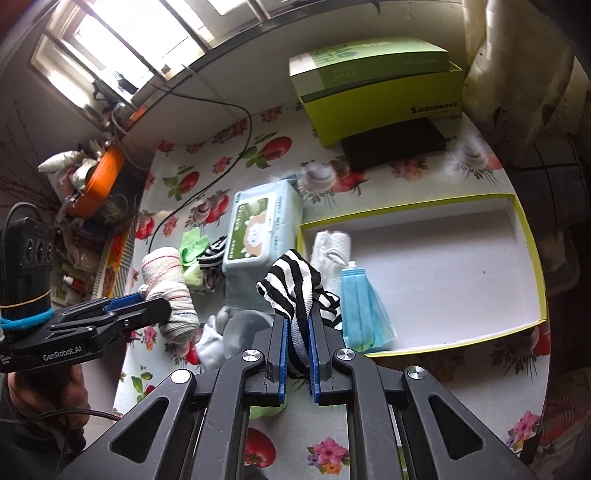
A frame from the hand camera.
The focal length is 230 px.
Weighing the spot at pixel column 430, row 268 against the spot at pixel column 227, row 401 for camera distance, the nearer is the spot at pixel column 227, row 401.
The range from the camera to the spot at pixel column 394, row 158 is 0.301 metres.
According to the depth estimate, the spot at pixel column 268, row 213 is 0.269 metres from the camera.
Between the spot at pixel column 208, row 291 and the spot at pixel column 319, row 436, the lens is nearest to the spot at pixel column 319, row 436.
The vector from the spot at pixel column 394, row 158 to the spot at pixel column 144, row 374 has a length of 0.612 metres.
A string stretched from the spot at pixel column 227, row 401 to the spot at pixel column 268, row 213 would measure 0.231 metres.
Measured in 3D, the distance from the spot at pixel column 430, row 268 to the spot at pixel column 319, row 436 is 0.233 metres.
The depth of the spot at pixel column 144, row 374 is 0.339 metres.
